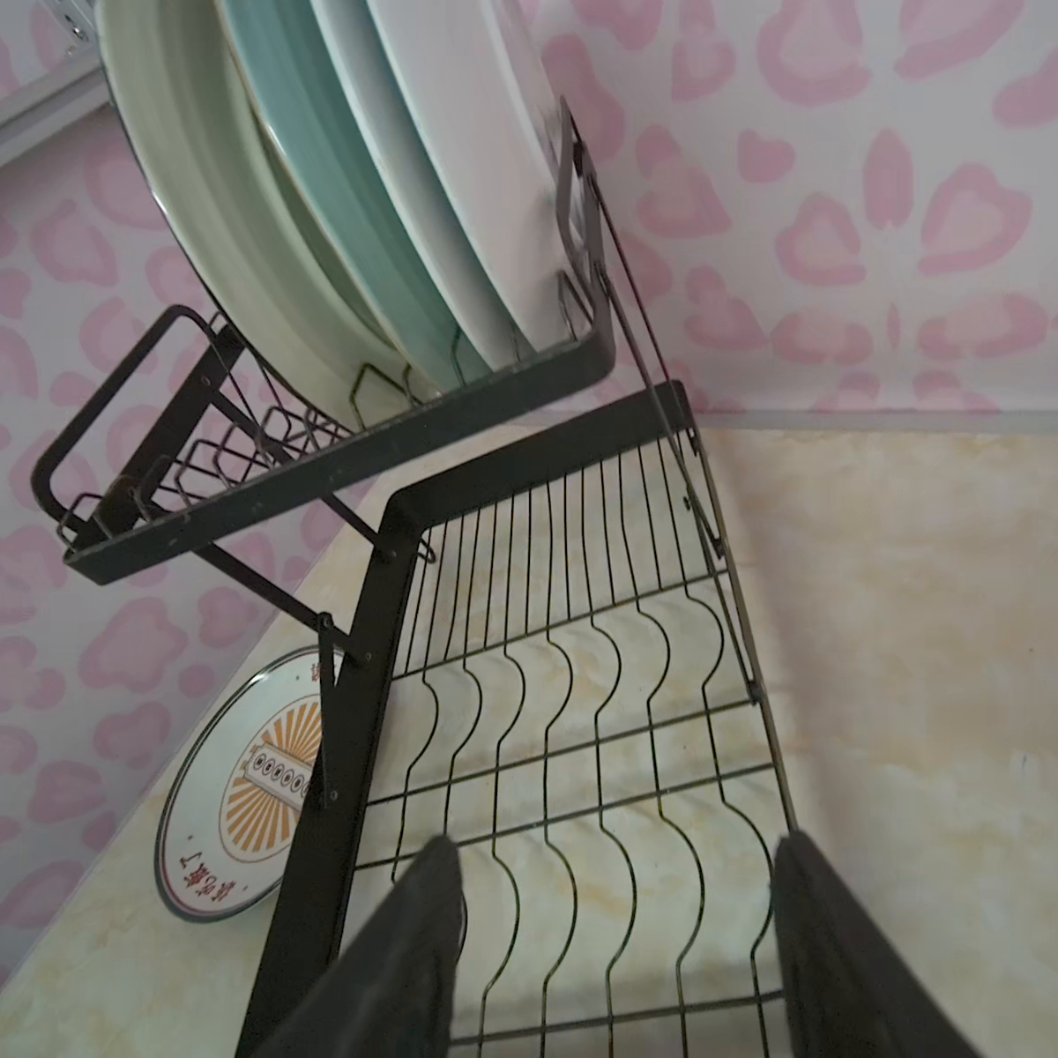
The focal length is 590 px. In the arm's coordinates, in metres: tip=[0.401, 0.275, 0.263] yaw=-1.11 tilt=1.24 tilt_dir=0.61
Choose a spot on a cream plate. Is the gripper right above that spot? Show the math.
Cream plate: at (176, 85)
Where the gripper would land: (829, 1034)
Gap right in the image ≈ -0.100 m
Gap up in the image ≈ 0.187 m
Image right, in the arm's axes = (cos(yaw), sin(yaw)) = (cos(-1.11), sin(-1.11)) = (0.445, -0.896)
Image up, in the arm's axes = (-sin(yaw), cos(yaw)) = (0.896, 0.445)
Move = gap right * image right + gap up * image up = -0.100 * (0.445, -0.896) + 0.187 * (0.896, 0.445) = (0.123, 0.173) m
Target = tip + move = (0.401, 0.275) + (0.123, 0.173) = (0.524, 0.448) m
Length of the move = sqrt(0.123^2 + 0.173^2) = 0.212 m
Lined up (within 0.02 m)? 0.212 >= 0.02, so no
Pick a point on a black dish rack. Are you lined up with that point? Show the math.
Black dish rack: at (553, 765)
Where the gripper would land: (829, 1034)
Gap right in the image ≈ -0.139 m
Gap up in the image ≈ 0.128 m
Image right, in the arm's axes = (cos(yaw), sin(yaw)) = (cos(-1.11), sin(-1.11)) = (0.445, -0.896)
Image up, in the arm's axes = (-sin(yaw), cos(yaw)) = (0.896, 0.445)
Move = gap right * image right + gap up * image up = -0.139 * (0.445, -0.896) + 0.128 * (0.896, 0.445) = (0.053, 0.182) m
Target = tip + move = (0.401, 0.275) + (0.053, 0.182) = (0.454, 0.457) m
Length of the move = sqrt(0.053^2 + 0.182^2) = 0.190 m
Lined up (within 0.02 m)? 0.190 >= 0.02, so no
